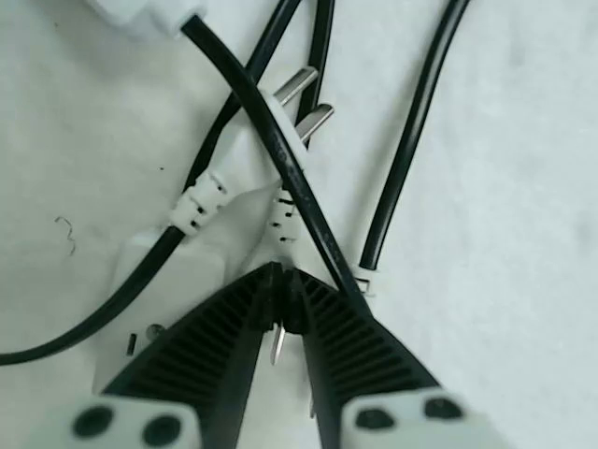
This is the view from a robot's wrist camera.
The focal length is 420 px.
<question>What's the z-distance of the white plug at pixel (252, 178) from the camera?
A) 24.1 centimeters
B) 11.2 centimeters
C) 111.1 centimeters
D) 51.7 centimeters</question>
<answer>B</answer>
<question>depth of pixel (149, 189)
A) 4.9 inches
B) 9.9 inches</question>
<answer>A</answer>
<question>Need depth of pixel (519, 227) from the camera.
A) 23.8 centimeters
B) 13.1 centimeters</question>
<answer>B</answer>
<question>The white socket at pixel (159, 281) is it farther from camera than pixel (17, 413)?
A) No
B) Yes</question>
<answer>A</answer>
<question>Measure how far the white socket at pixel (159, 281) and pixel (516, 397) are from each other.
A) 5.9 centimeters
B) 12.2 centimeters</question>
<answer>B</answer>
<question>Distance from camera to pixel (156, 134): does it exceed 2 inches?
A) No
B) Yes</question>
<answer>B</answer>
